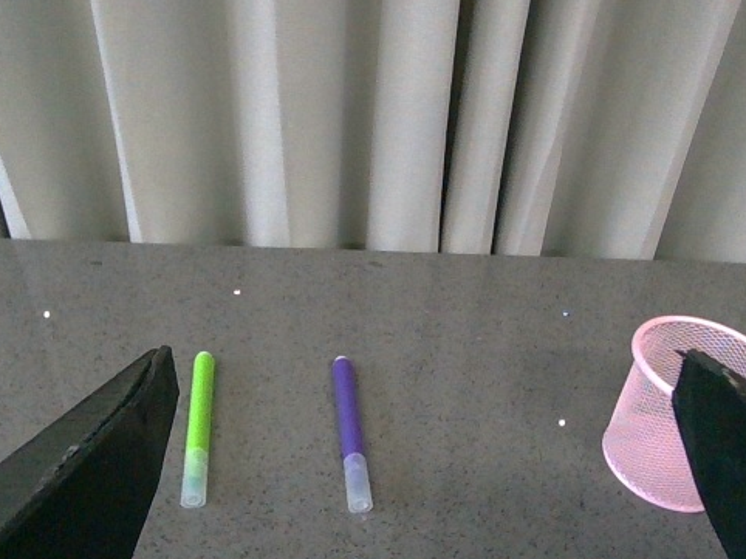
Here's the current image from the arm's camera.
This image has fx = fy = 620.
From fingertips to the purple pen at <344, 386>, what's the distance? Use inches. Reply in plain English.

15.2 inches away.

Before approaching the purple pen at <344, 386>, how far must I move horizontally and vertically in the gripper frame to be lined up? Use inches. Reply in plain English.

It's 0.9 inches to the left and 10.4 inches down in the gripper's frame.

